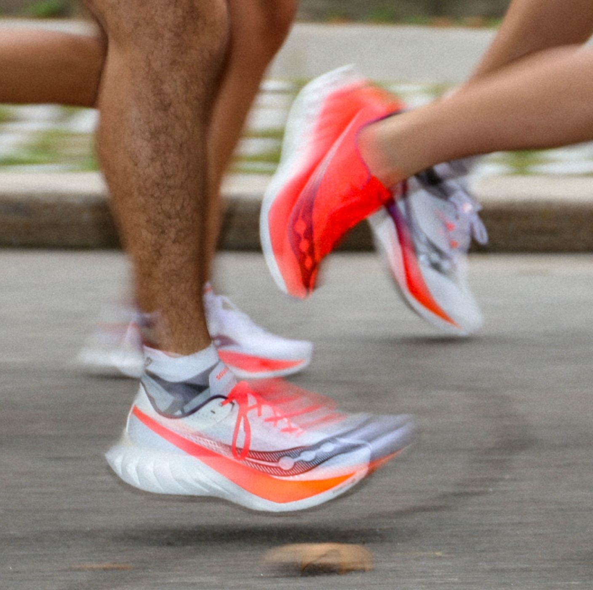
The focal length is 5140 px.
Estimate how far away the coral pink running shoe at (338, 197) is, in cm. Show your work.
Edges: (355, 72), (289, 294)
Physical size across the view ≈ 36.4 cm
Size in the image = √((355 - 289)² + (294 - 72)²) = 232 px
Distance = focal length · physical size / size in the image = 5140 · 36.4 / 232 = 806.4 cm
